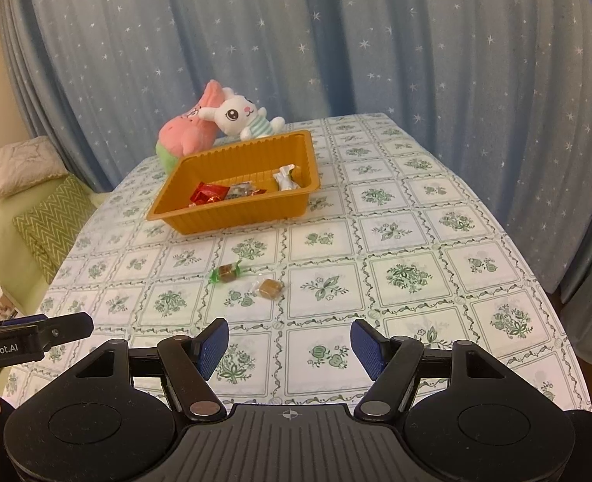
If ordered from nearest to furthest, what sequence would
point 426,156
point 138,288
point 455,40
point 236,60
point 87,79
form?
point 138,288 < point 426,156 < point 455,40 < point 236,60 < point 87,79

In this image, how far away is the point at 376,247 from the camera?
14.52 inches

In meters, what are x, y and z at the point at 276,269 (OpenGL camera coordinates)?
(-0.025, -0.036, -0.370)

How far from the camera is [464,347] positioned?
3.07 inches

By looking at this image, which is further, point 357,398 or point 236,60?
point 236,60

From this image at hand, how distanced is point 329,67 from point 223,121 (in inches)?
15.54

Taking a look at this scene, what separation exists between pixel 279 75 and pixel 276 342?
826 mm

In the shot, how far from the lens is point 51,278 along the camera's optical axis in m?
1.00

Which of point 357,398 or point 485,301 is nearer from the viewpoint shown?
point 357,398

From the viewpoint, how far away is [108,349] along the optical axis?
2.87 inches

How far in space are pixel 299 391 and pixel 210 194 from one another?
0.37m

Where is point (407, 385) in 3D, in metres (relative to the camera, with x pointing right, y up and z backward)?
(0.029, -0.036, -0.064)

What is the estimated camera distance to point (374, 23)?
25.06 inches

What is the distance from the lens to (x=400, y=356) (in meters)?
0.08

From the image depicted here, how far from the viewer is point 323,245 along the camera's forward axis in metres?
0.39

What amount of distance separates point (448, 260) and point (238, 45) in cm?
87.1

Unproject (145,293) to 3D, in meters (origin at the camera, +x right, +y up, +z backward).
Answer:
(-0.219, -0.074, -0.378)

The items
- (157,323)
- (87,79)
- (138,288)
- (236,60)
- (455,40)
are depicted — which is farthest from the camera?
(87,79)

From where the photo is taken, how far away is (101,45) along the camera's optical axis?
0.79m

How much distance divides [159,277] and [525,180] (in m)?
1.22

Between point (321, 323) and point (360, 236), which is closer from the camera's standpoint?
point (321, 323)

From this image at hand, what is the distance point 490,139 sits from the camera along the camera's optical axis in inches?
28.94

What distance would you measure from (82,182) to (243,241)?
139.6 cm
